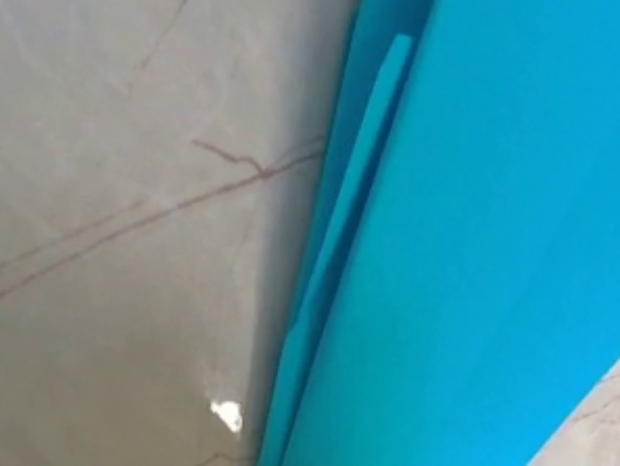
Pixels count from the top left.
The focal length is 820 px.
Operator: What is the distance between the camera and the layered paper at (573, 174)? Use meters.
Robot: The depth is 0.103 m.
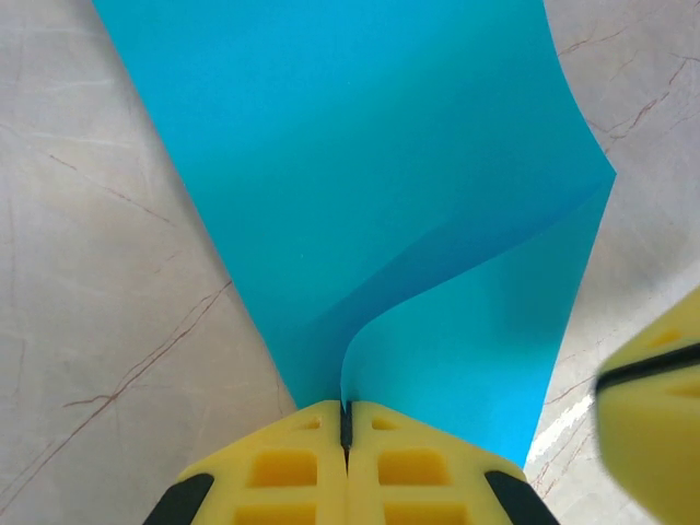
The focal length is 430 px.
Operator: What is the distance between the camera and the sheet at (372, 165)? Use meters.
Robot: The depth is 0.091 m.
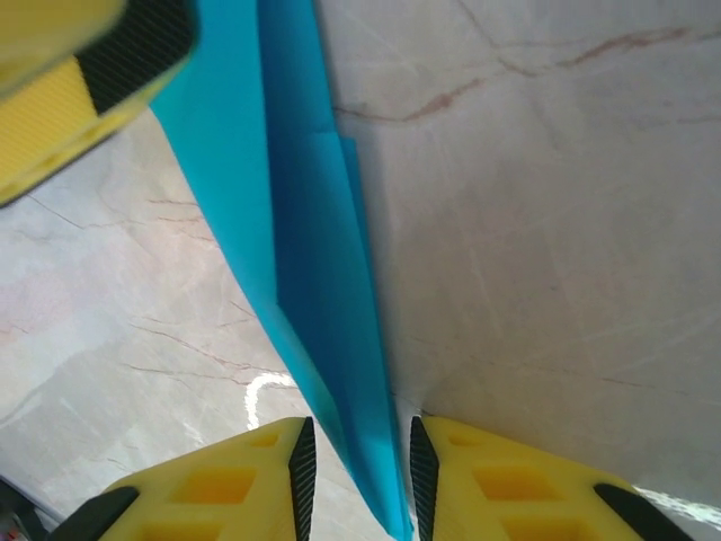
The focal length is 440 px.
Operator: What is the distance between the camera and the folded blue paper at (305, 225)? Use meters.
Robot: The depth is 0.080 m.
